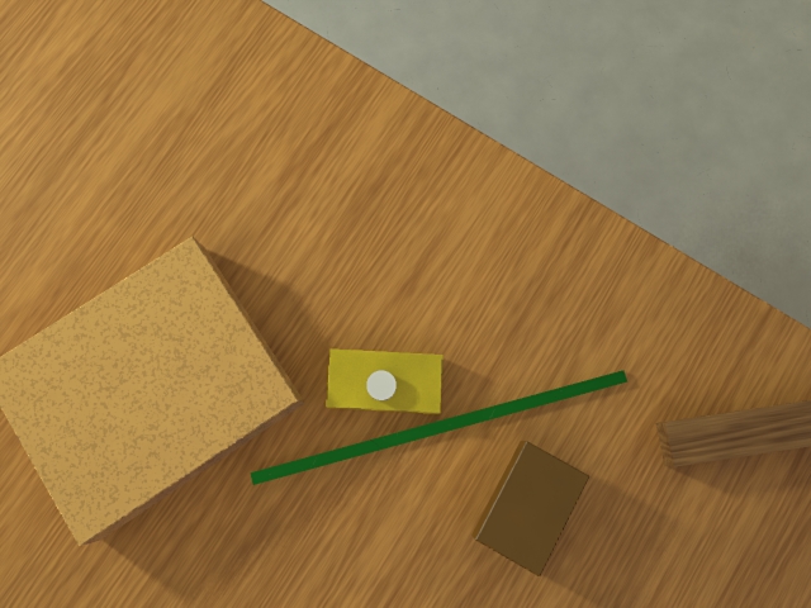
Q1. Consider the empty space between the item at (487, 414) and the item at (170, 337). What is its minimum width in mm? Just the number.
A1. 20

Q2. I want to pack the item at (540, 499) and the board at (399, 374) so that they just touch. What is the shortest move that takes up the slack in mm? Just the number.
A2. 62

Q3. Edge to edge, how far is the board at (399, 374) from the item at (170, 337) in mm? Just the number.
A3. 18

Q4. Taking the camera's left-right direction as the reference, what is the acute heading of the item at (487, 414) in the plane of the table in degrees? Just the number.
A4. 15

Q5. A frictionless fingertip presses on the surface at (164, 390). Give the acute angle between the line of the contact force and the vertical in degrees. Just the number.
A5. 0

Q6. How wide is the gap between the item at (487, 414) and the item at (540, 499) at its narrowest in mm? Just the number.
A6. 21

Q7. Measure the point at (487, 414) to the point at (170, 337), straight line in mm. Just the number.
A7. 237

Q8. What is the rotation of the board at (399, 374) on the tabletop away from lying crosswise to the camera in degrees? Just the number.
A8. 3

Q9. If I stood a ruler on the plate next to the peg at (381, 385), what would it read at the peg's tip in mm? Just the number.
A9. 8

